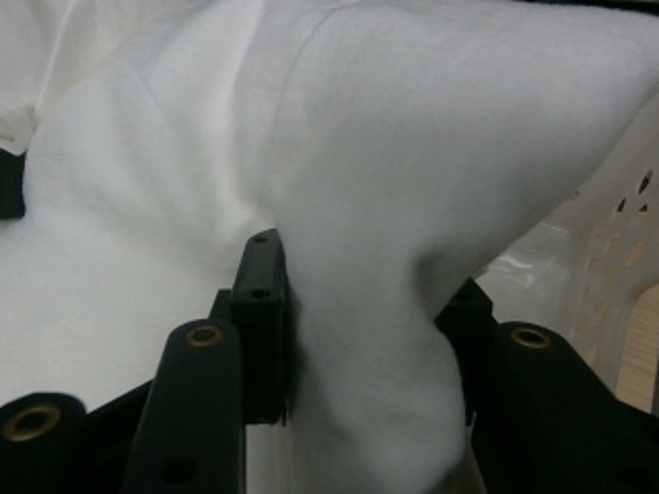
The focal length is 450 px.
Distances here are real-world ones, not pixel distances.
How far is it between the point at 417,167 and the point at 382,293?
20 mm

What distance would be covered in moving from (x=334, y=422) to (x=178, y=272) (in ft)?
0.202

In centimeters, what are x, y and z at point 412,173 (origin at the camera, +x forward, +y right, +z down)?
(6.9, 1.2, -1.1)

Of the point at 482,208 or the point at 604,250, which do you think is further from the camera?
the point at 604,250

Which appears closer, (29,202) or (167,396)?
(167,396)

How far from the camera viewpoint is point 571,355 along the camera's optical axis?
0.068 meters

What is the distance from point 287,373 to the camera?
84 millimetres

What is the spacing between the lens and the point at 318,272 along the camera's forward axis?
0.078 m

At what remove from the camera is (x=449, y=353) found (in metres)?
0.072

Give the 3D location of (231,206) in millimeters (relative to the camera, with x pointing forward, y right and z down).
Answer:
(107, -24, -10)

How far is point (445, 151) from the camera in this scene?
66mm

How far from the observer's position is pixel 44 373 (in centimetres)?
10.9

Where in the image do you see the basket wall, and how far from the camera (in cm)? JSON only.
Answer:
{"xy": [620, 237], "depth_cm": 16.4}

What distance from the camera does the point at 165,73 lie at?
0.373ft

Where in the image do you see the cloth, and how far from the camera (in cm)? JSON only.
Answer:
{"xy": [355, 256], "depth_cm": 7.3}

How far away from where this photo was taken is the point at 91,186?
4.82 inches

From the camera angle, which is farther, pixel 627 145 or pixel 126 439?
pixel 627 145

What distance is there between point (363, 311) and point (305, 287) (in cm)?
1.5

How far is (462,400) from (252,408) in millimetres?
35
